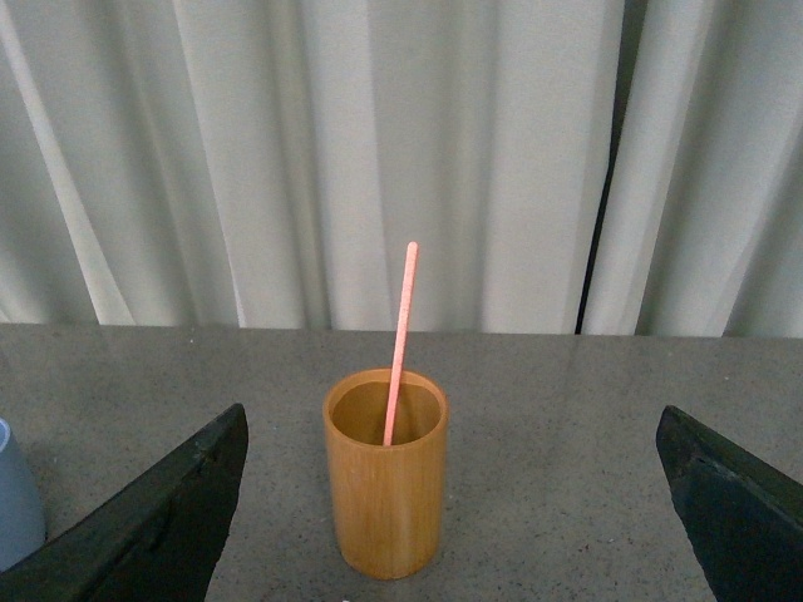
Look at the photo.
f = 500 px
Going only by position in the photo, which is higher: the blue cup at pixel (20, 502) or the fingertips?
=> The fingertips.
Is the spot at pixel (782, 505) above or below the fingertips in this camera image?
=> Below.
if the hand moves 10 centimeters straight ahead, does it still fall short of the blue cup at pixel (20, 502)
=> Yes.
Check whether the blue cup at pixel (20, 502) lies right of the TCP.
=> No.
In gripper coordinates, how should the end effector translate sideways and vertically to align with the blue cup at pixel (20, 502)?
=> Left by 28.8 centimeters; down by 23.6 centimeters.
